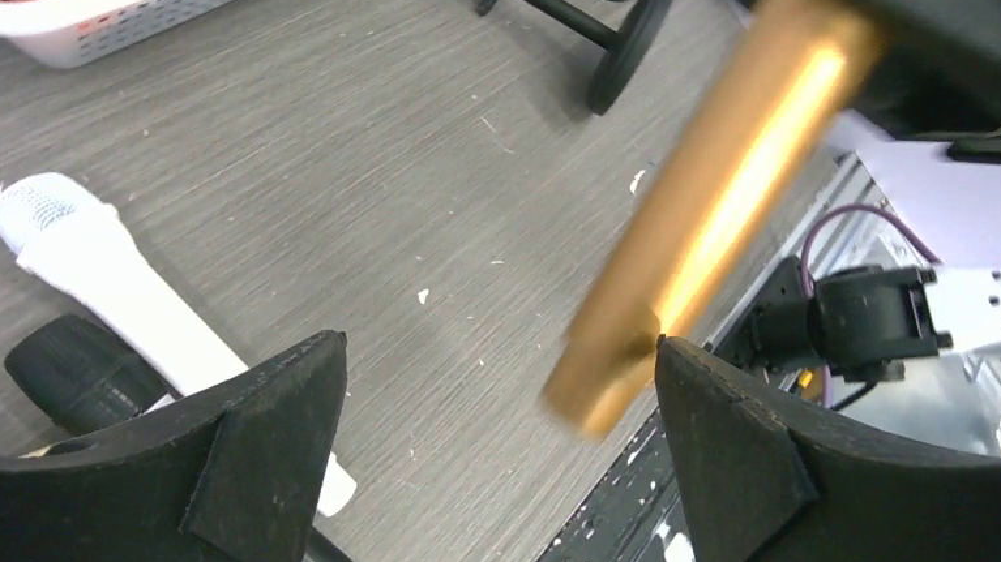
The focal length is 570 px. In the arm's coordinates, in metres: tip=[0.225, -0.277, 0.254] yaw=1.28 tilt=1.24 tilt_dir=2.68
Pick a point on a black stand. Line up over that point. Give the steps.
Black stand: pixel (625, 42)
Going straight down, the gripper lands at: (332, 412)
Error right in the picture ~ 0.169 m
Error up in the picture ~ 0.271 m
Picture right, in the arm's axes = (cos(yaw), sin(yaw)) = (cos(1.28), sin(1.28)) = (0.287, 0.958)
Picture up, in the arm's axes = (-sin(yaw), cos(yaw)) = (-0.958, 0.287)
Move = error right * picture right + error up * picture up = 0.169 * (0.287, 0.958) + 0.271 * (-0.958, 0.287) = (-0.211, 0.240) m
Target = tip + move = (0.225, -0.277) + (-0.211, 0.240) = (0.014, -0.037) m
Distance to move = sqrt((-0.211)**2 + 0.240**2) = 0.320 m
Lined up before moving (within 0.02 m)? 0.320 >= 0.02, so no
